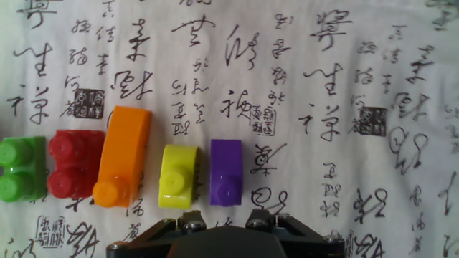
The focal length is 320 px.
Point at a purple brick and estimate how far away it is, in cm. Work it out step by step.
Pixel: (226, 172)
Opposite edges: (225, 206), (227, 140)
Size in the image = √((227 − 225)² + (206 − 140)²) = 66 px
Real size ≈ 6.6 cm
Depth = focal length × real size ÷ size in the image = 320 × 6.6 ÷ 66 = 32.0 cm
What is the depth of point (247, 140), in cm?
34.6
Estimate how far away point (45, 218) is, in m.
0.334
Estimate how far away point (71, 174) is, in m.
0.283
